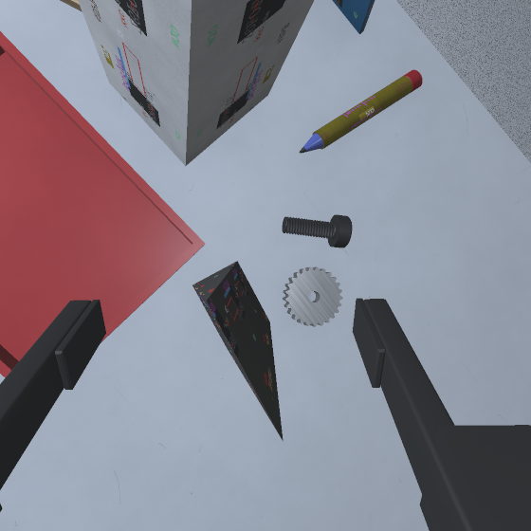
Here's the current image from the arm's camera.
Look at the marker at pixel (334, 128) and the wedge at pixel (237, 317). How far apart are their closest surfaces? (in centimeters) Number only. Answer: 8.8
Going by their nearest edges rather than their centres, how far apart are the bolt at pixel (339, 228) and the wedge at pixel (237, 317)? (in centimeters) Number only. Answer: 3.7
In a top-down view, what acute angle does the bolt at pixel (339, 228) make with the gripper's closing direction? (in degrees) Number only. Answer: 6
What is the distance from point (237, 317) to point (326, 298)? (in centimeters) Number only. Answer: 13.9
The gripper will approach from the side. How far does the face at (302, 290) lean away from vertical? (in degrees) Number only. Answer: 90
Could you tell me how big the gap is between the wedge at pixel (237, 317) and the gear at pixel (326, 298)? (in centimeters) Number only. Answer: 1.4
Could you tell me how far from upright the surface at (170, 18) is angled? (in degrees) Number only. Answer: 0
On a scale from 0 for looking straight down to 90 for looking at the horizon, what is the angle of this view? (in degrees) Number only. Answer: 12
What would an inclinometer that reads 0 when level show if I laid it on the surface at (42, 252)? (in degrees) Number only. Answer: 0
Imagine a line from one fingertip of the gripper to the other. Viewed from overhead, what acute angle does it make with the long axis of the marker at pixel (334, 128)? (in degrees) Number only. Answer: 34
